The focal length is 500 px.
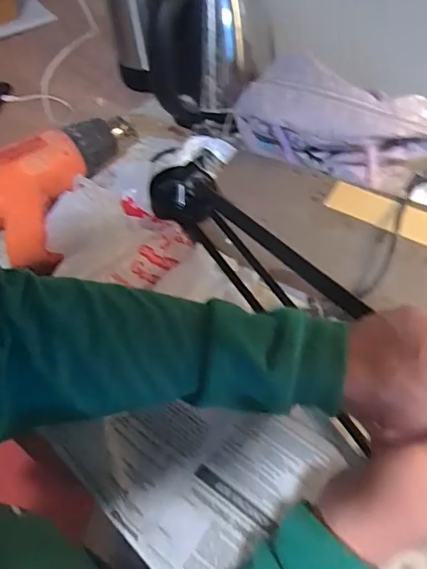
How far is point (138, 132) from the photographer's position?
717mm

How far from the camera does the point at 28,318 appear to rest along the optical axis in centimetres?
30.7

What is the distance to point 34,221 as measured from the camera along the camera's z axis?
583 millimetres

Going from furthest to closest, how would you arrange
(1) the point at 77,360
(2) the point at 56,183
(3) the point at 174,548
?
(2) the point at 56,183 → (3) the point at 174,548 → (1) the point at 77,360

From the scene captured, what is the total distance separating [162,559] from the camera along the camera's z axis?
0.40 meters

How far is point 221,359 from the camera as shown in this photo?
1.011ft

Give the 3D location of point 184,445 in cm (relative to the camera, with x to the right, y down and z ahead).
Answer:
(-2.4, 13.9, 44.6)

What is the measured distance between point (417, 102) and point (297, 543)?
454mm

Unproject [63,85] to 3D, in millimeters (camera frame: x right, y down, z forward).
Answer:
(-239, -320, 794)

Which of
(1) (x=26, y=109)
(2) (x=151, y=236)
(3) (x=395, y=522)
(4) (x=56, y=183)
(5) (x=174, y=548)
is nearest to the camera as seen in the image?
(3) (x=395, y=522)

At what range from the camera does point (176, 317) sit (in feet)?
1.07

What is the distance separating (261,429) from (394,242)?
0.24m

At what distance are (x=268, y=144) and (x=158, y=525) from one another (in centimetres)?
45.3

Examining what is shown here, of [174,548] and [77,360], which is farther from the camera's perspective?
[174,548]

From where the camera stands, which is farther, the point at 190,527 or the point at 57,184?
the point at 57,184

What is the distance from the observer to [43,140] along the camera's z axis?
603 millimetres

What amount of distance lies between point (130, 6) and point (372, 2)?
1.198ft

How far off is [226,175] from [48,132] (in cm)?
22.0

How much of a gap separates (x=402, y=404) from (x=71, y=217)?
0.40 metres

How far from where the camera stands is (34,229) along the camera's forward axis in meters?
0.58

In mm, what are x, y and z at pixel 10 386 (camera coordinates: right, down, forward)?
(-119, 60, 311)

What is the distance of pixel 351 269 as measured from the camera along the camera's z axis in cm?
51.8

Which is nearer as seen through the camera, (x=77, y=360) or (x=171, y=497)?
(x=77, y=360)
